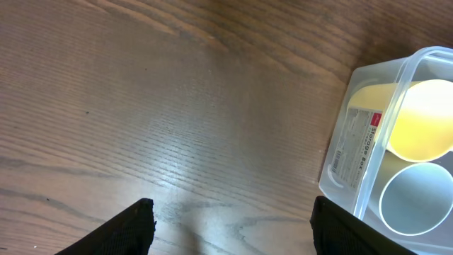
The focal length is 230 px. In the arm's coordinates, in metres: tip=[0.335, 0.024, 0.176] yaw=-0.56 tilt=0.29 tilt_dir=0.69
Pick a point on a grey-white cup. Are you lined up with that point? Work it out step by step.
Grey-white cup: at (411, 198)
Spot straight below the gripper: (213, 128)
Gap right in the image ≈ 0.217 m
Gap up in the image ≈ -0.069 m
Image right, in the arm's axes = (cos(yaw), sin(yaw)) = (cos(-0.56), sin(-0.56)) = (0.847, -0.531)
Image up, in the arm's axes = (-sin(yaw), cos(yaw)) = (0.531, 0.847)
Move = gap right * image right + gap up * image up = 0.217 * (0.847, -0.531) + (-0.069) * (0.531, 0.847) = (0.147, -0.174) m
Target = tip + move = (0.335, 0.024) + (0.147, -0.174) = (0.482, -0.150) m
Length of the move = sqrt(0.147^2 + (-0.174)^2) = 0.228 m
Lined up (within 0.02 m)? 0.228 >= 0.02, so no
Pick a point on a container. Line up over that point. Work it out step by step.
Container: at (359, 145)
Spot straight below the gripper: (213, 128)
Gap right in the image ≈ 0.142 m
Gap up in the image ≈ -0.006 m
Image right, in the arm's axes = (cos(yaw), sin(yaw)) = (cos(-0.56), sin(-0.56)) = (0.847, -0.531)
Image up, in the arm's axes = (-sin(yaw), cos(yaw)) = (0.531, 0.847)
Move = gap right * image right + gap up * image up = 0.142 * (0.847, -0.531) + (-0.006) * (0.531, 0.847) = (0.117, -0.080) m
Target = tip + move = (0.335, 0.024) + (0.117, -0.080) = (0.452, -0.056) m
Length of the move = sqrt(0.117^2 + (-0.080)^2) = 0.142 m
Already lined up (within 0.02 m)? 0.142 >= 0.02, so no
